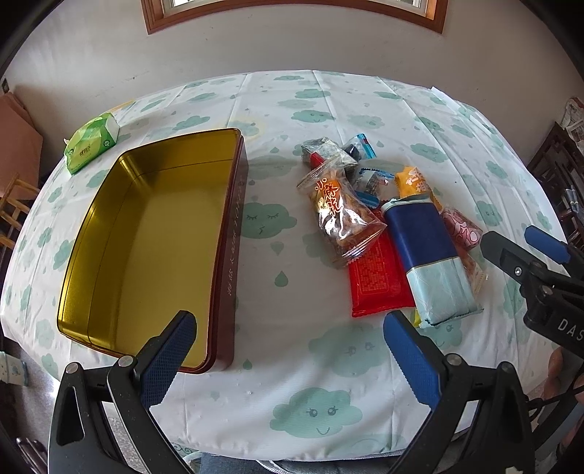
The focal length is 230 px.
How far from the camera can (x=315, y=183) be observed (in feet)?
0.691

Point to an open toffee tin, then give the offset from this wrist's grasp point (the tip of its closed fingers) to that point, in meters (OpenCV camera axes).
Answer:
(153,233), offset (-0.152, -0.051, 0.087)

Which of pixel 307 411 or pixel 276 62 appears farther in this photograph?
pixel 276 62

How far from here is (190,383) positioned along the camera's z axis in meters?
0.147

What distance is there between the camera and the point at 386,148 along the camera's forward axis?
27.7 cm

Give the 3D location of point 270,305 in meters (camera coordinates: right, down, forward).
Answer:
(-0.016, 0.047, 0.180)

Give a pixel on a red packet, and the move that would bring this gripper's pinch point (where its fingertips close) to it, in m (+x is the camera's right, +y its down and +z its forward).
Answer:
(378, 281), offset (0.072, -0.007, 0.043)

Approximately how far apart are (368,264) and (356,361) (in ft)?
0.264

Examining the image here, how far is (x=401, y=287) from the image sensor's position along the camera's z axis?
168mm

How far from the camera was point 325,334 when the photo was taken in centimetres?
16.8

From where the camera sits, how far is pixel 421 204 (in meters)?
0.180

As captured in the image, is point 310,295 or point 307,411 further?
point 310,295

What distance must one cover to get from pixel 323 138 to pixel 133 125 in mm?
429

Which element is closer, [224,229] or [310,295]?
[224,229]

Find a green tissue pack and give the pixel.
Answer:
(91, 146)

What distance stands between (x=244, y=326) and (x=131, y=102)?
0.734 m

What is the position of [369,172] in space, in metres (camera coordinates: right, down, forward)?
(0.086, -0.082, 0.224)

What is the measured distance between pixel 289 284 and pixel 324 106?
0.321 m

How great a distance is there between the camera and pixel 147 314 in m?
0.175

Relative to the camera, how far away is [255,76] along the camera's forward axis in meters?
0.431
